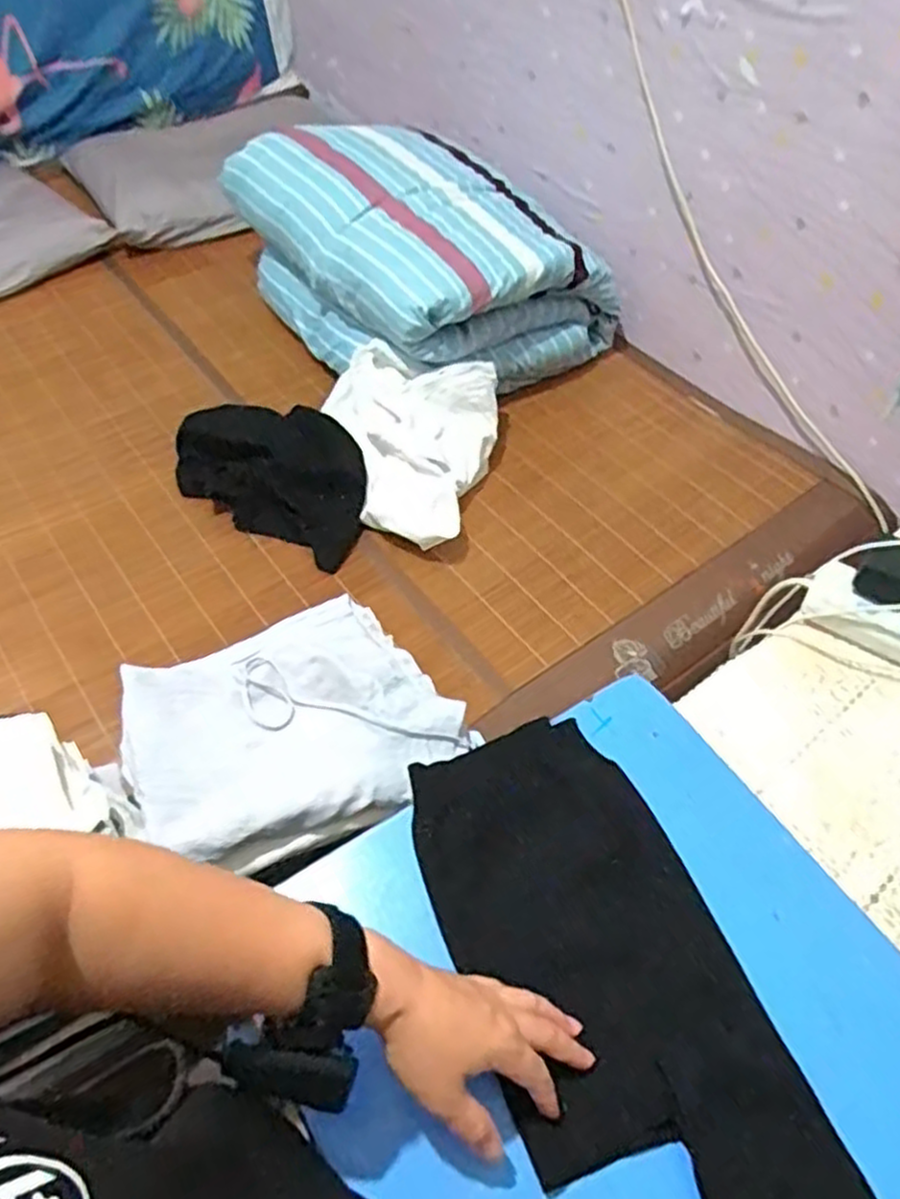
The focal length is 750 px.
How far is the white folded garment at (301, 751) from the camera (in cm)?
75.8
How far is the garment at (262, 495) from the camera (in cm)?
124.4
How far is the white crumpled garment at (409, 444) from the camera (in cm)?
123.5
